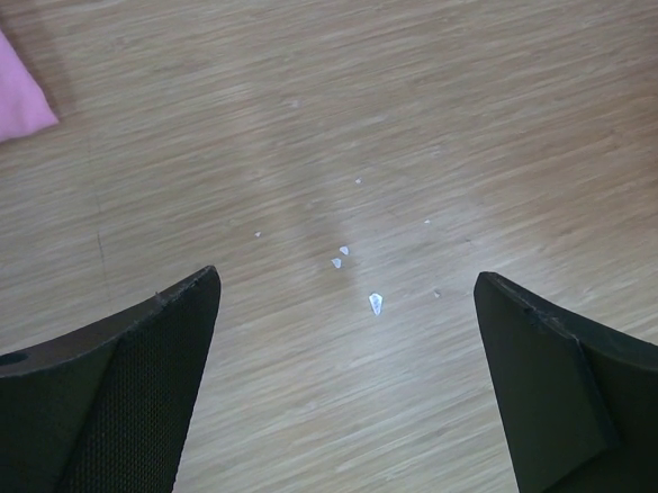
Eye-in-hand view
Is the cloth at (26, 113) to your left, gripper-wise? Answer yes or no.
yes
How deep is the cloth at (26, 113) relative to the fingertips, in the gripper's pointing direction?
The approach-axis offset between the TCP and the cloth at (26, 113) is 14.1 cm.
